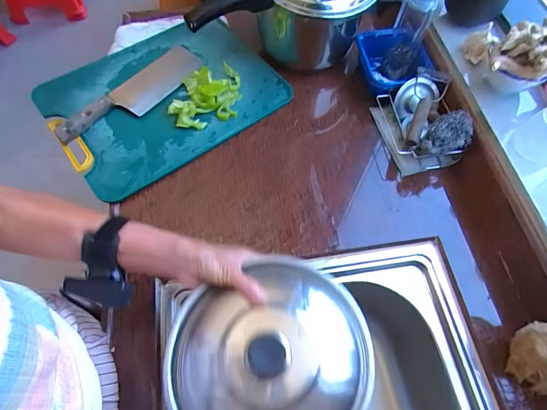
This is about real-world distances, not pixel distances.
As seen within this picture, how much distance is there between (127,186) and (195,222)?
0.130 m

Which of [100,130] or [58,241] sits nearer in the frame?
[58,241]

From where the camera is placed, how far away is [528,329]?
0.430m

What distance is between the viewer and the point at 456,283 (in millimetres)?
521

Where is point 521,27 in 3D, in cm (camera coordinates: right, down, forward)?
(36.3, -26.0, 50.5)

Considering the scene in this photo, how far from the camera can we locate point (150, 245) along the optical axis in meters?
0.389

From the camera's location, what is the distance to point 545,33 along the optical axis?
1.585 feet

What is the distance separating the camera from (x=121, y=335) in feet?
1.563

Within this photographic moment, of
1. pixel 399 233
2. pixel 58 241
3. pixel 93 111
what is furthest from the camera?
pixel 93 111

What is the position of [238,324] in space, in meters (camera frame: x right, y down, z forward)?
(-0.038, 0.132, 0.386)

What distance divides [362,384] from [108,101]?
597mm

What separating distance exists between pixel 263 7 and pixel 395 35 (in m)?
0.257

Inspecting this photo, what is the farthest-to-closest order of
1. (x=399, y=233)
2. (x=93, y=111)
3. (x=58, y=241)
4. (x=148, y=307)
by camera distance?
(x=93, y=111) > (x=399, y=233) > (x=148, y=307) > (x=58, y=241)

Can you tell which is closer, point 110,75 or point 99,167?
point 99,167

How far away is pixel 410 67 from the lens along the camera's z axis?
666 mm

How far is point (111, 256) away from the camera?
0.383m

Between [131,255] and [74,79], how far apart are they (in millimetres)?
446

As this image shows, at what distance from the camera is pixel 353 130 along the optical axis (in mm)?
649

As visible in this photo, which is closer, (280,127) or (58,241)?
(58,241)

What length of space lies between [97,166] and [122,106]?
0.126m

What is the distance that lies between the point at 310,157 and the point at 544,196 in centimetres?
37.5

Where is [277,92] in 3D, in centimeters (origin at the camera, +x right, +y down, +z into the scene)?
(0.8, -21.2, 66.0)

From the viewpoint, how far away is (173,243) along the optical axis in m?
0.395
